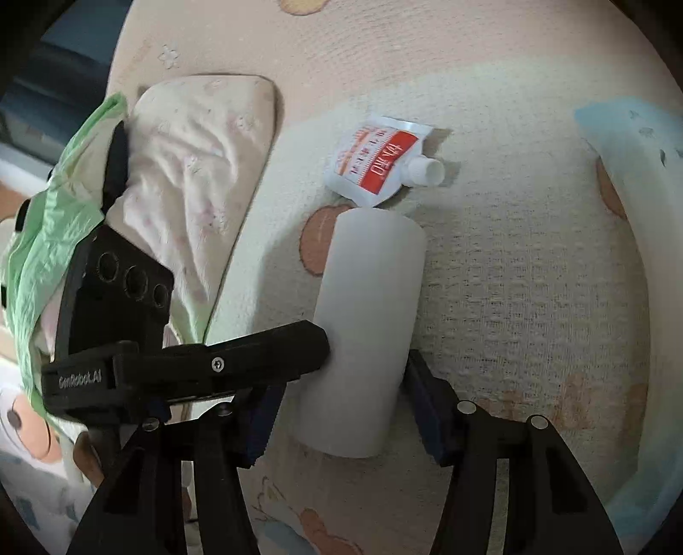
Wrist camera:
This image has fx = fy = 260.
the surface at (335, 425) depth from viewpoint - 9.9 centimetres
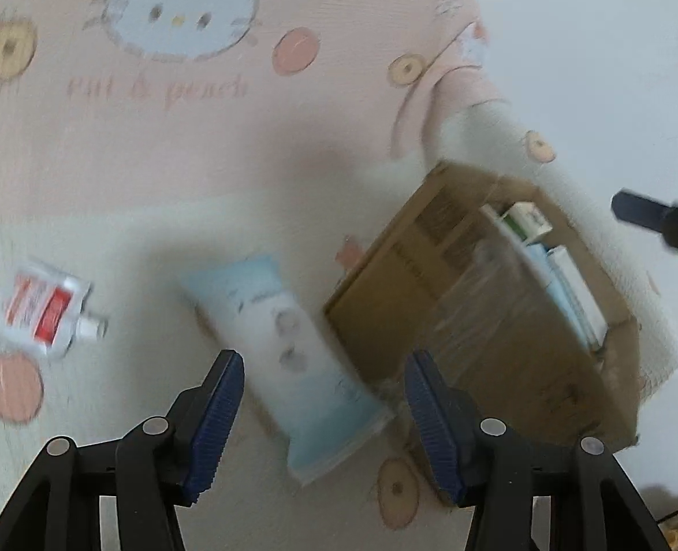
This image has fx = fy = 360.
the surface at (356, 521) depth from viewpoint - 23.8 centimetres
